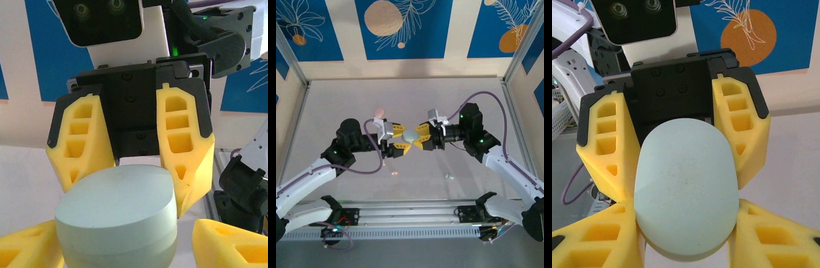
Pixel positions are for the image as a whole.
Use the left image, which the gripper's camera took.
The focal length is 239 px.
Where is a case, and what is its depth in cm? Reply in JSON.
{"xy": [116, 225], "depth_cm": 6.4}
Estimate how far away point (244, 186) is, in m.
0.391
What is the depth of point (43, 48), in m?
0.670
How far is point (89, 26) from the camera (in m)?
0.127
